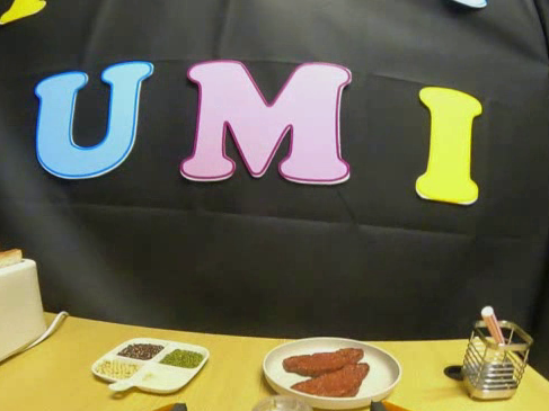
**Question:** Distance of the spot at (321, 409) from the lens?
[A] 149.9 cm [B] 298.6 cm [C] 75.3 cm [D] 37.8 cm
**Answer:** D

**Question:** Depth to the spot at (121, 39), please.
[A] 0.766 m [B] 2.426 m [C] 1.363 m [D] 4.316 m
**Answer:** A

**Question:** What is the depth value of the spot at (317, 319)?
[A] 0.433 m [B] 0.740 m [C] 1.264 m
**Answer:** B

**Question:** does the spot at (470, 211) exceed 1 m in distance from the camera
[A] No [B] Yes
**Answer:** A

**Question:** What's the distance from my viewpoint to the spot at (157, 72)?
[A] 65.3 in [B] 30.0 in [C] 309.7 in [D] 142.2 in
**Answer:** B

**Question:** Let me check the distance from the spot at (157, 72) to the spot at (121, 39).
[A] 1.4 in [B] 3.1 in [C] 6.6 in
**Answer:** C

